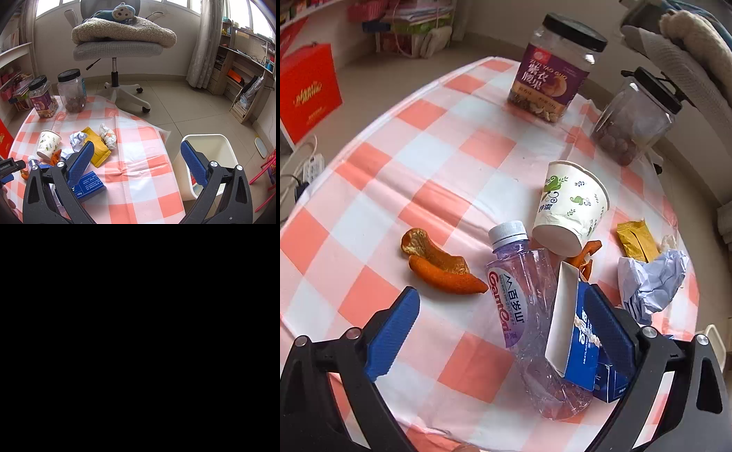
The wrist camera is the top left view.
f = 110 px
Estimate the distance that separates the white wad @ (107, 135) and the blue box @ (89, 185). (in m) Around 0.152 m, point to point.
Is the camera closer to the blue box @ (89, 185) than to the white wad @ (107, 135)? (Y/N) Y
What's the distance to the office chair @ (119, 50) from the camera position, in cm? 38.6 cm or so.
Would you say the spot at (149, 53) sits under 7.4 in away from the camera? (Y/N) N
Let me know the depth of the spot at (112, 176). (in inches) 8.5 in.
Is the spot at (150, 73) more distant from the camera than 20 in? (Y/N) Y
